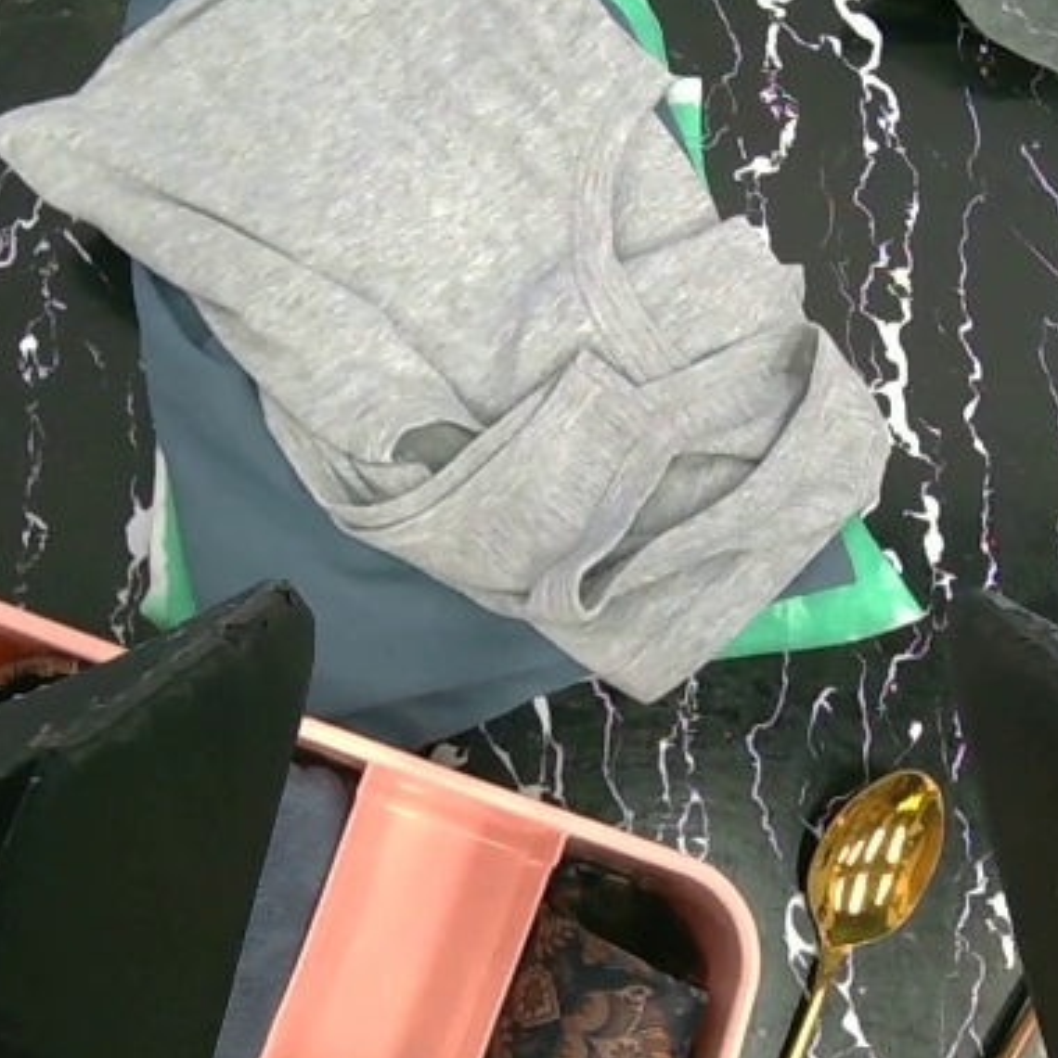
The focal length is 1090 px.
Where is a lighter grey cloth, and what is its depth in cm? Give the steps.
Pixel: (549, 380)
Edge pixels: (285, 452), (652, 115)
Apparent size = √((652 - 285)² + (452 - 115)²) = 498 px
Actual size ≈ 18.6 cm
Depth = focal length · actual size / apparent size = 1090 · 18.6 / 498 = 40.7 cm
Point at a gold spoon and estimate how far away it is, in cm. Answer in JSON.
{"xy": [878, 853], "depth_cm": 37.5}
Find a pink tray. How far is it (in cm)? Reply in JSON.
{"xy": [444, 864], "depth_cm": 37.0}
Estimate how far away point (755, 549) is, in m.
0.376
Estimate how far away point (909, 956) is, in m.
0.395
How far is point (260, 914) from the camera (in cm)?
29.1
